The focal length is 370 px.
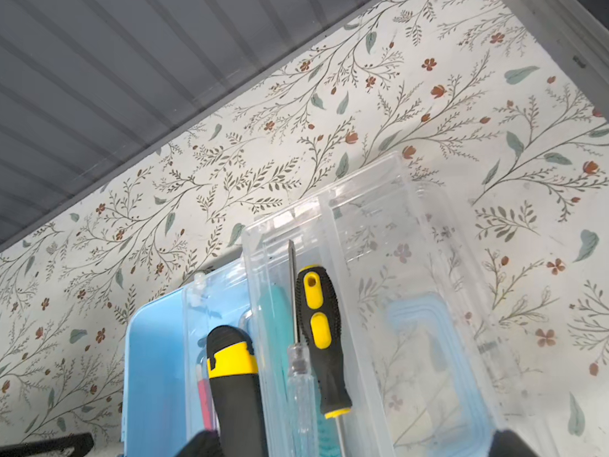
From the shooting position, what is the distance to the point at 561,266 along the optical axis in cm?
27.2

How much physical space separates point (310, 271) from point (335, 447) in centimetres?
10.8

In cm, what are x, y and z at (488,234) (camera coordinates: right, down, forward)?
(16.5, 0.5, 31.2)

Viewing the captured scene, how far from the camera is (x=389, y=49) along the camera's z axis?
45.2cm

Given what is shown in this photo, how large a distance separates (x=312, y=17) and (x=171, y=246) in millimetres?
353

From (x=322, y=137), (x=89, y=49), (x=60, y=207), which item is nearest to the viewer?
(x=322, y=137)

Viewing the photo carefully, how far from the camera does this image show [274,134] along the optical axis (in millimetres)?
494

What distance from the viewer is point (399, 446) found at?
286mm

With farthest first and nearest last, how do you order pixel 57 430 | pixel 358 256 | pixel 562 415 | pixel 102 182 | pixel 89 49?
pixel 102 182 > pixel 89 49 > pixel 57 430 > pixel 358 256 > pixel 562 415

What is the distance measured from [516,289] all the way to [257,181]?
0.317 m

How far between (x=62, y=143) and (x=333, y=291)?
552 millimetres

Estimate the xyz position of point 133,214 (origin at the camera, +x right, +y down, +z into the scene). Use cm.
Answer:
(-23.9, -1.6, 57.2)

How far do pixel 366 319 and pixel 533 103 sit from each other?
0.830ft

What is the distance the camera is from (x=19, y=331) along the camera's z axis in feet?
1.957

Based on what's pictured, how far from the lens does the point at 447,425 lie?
274 mm

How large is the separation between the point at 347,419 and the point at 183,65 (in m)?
0.504

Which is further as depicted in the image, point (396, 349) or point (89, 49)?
point (89, 49)

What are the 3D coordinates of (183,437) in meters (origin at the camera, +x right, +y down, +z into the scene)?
(-0.116, 0.194, 0.380)

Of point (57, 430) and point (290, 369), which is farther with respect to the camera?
point (57, 430)

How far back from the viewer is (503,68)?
0.364 metres

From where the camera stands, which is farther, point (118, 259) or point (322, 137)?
point (118, 259)

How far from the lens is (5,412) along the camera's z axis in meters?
0.541

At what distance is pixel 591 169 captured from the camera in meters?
0.286
